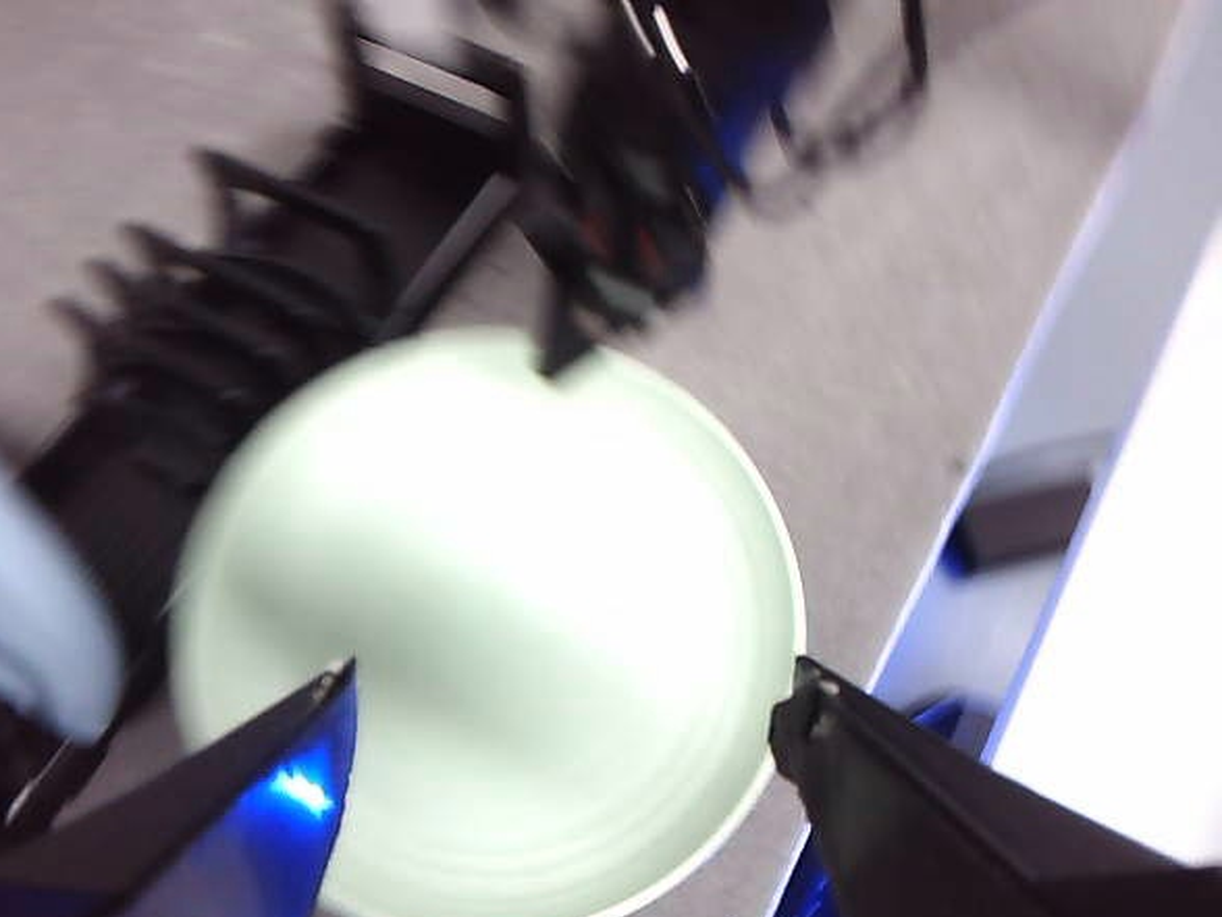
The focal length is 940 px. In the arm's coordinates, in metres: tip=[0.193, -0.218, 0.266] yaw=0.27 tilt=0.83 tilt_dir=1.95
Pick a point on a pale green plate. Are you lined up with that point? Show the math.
Pale green plate: at (549, 566)
Where the gripper would land if it went straight down: (643, 846)
Gap right in the image ≈ -0.029 m
Gap up in the image ≈ 0.092 m
Image right, in the arm's axes = (cos(yaw), sin(yaw)) = (cos(0.27), sin(0.27)) = (0.964, 0.267)
Image up, in the arm's axes = (-sin(yaw), cos(yaw)) = (-0.267, 0.964)
Move = gap right * image right + gap up * image up = -0.029 * (0.964, 0.267) + 0.092 * (-0.267, 0.964) = (-0.053, 0.081) m
Target = tip + move = (0.193, -0.218) + (-0.053, 0.081) = (0.140, -0.137) m
Distance to move = sqrt((-0.053)^2 + 0.081^2) = 0.097 m
Lined up (within 0.02 m)? 0.097 >= 0.02, so no
